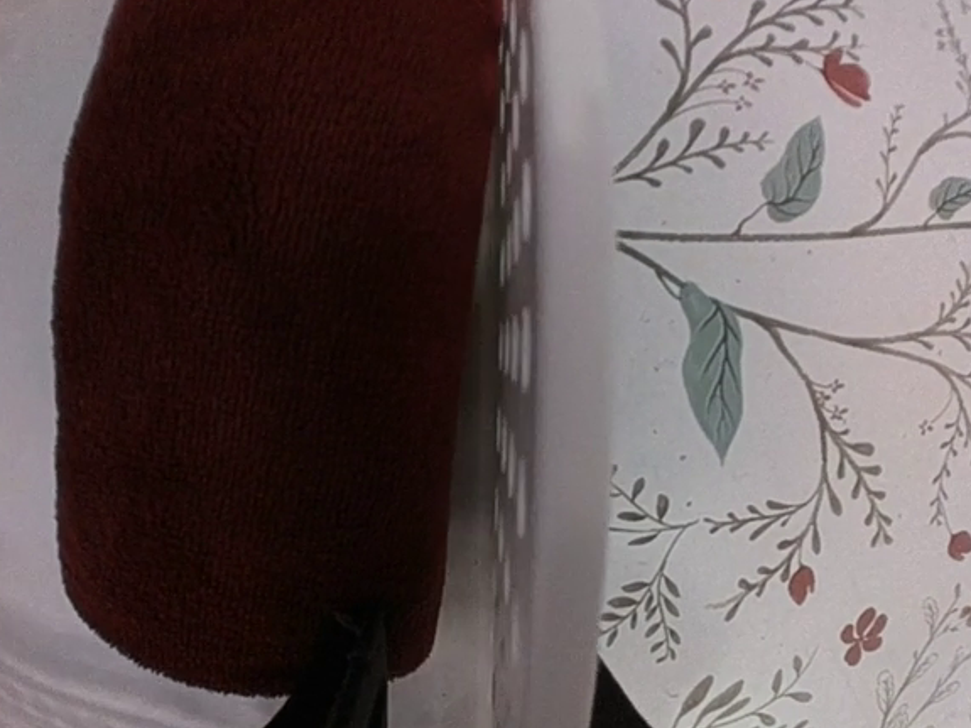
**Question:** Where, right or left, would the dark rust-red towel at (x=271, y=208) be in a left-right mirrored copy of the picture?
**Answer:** right

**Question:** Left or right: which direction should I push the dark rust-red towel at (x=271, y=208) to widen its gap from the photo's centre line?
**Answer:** left

